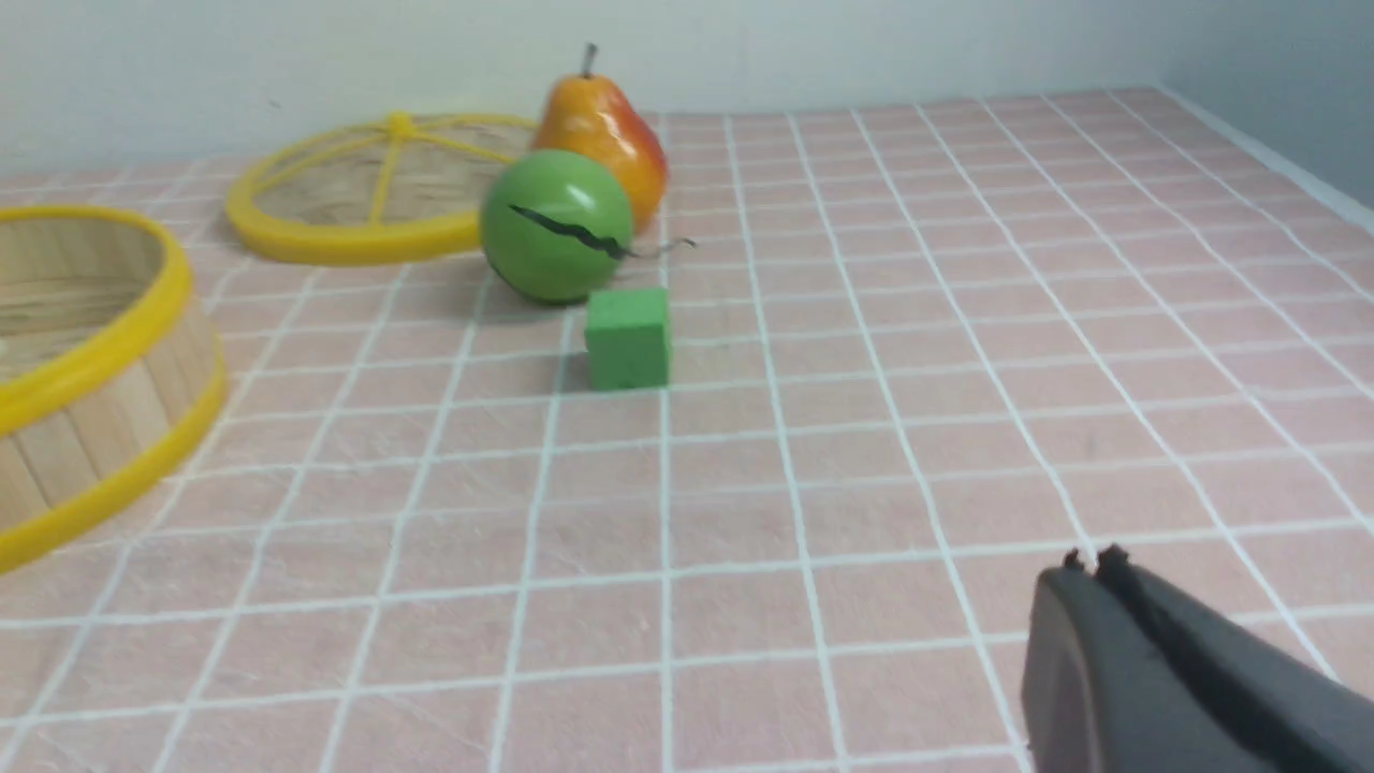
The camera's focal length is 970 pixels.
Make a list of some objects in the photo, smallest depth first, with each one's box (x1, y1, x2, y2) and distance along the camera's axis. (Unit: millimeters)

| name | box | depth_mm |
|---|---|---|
| yellow wooden basket | [0, 206, 228, 572] | 362 |
| green cube | [585, 288, 672, 391] | 407 |
| green round fruit | [479, 149, 633, 304] | 449 |
| orange pear | [532, 44, 669, 233] | 520 |
| yellow basket lid | [225, 113, 536, 266] | 583 |

